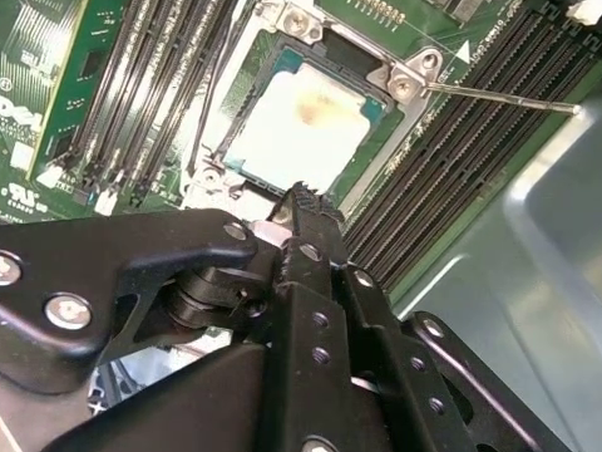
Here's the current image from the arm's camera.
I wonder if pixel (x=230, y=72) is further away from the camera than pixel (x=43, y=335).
Yes.
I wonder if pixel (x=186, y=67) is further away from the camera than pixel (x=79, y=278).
Yes.
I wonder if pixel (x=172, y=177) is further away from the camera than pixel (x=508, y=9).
Yes.
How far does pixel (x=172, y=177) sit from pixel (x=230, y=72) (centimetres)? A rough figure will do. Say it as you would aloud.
Five centimetres.
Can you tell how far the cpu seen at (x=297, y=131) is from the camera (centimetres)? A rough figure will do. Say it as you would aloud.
Twenty centimetres.
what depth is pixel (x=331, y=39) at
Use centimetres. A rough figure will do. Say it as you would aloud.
Eighteen centimetres.
